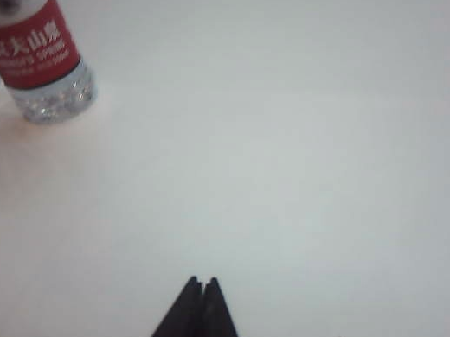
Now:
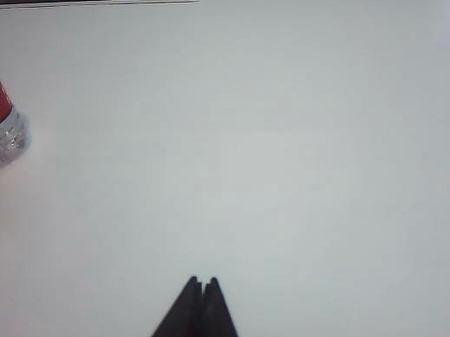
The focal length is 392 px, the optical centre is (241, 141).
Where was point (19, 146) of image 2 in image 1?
[86, 99]
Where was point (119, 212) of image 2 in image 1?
[184, 171]
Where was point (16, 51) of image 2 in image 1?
[82, 3]
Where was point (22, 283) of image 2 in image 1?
[89, 235]
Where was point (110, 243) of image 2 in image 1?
[175, 202]
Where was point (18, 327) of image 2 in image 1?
[85, 279]
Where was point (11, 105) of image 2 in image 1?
[79, 57]
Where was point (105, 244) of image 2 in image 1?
[169, 203]
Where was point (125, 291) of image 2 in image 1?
[190, 253]
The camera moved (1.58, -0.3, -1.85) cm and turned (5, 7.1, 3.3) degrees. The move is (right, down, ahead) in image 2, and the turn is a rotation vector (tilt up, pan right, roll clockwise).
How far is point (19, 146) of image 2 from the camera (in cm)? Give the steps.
In image 1: (86, 99)
Lens distortion: small
Without the rotation = (86, 99) rotated by (-5, -7.1, -3.3) degrees = (26, 143)
Parallax in x = 26 - 19 = 7 px, too small to triangulate
Depth ≈ 32.3 cm
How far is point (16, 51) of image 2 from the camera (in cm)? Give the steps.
In image 1: (82, 3)
Lens distortion: small
Without the rotation = (82, 3) rotated by (-5, -7.1, -3.3) degrees = (20, 44)
Parallax in y = 44 - 51 = -7 px, too small to triangulate
Depth ≈ 48.8 cm
